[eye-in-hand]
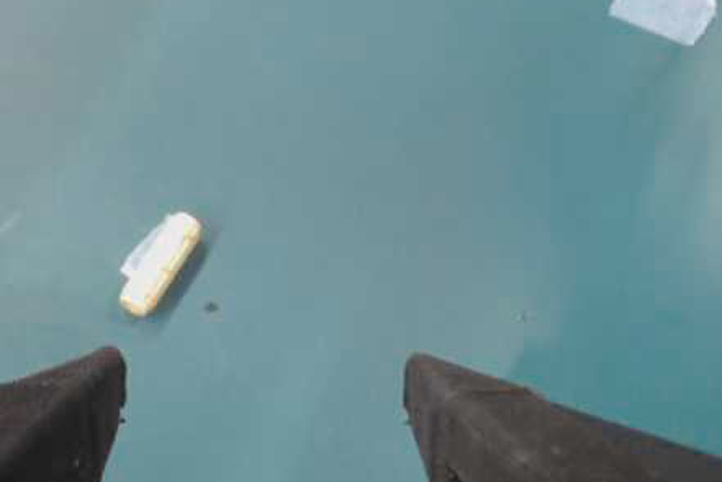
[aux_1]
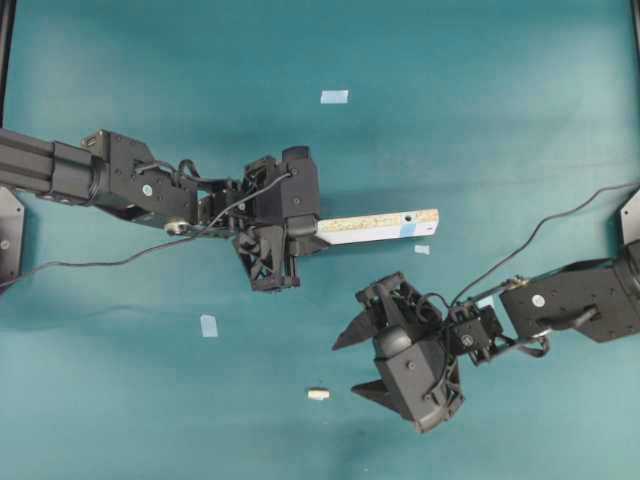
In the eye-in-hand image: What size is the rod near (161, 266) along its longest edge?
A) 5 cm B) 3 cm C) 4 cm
B
